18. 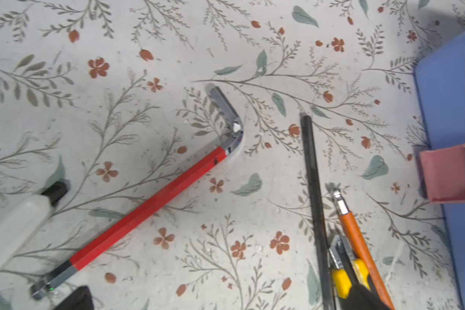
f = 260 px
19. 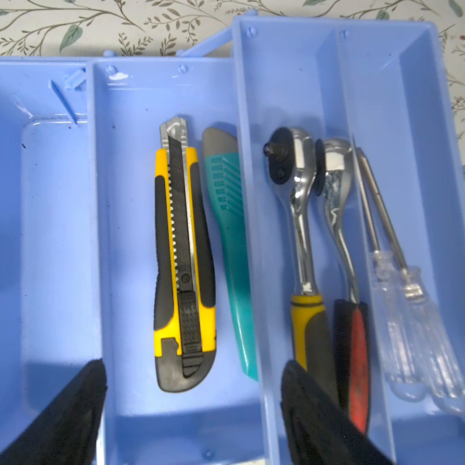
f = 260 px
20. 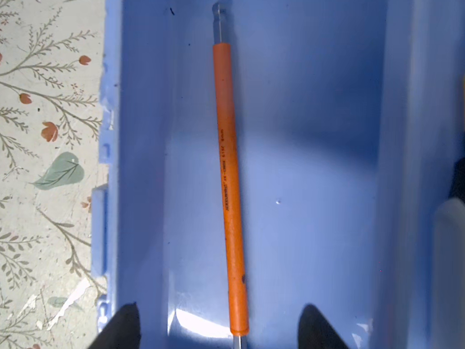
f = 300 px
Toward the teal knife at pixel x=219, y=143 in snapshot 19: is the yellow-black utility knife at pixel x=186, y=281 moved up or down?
up

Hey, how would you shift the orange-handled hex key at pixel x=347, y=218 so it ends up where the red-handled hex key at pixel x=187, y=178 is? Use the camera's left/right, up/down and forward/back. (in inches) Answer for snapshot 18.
5.3 inches to the left / 1.4 inches up / 1.1 inches back

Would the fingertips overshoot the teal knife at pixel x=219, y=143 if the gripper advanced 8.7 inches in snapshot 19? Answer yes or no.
yes

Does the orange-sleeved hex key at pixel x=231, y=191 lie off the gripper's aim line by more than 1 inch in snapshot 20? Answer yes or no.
no

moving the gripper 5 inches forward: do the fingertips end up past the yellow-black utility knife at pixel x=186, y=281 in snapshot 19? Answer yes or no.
yes

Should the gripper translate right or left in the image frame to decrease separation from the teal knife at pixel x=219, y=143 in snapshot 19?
right

